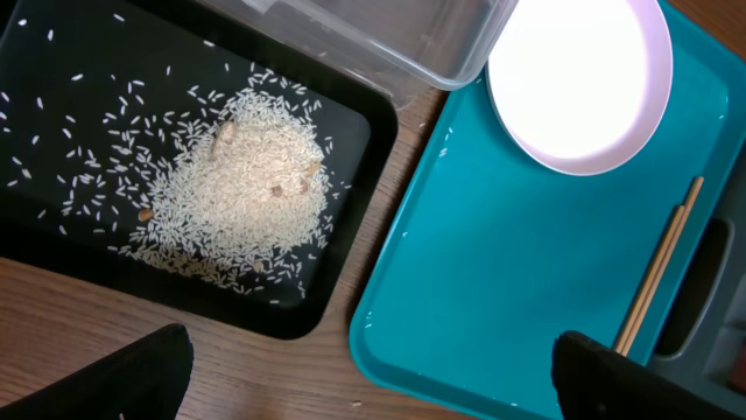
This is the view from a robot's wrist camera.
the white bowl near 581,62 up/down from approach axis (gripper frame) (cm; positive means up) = 4
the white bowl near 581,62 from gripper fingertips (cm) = 36
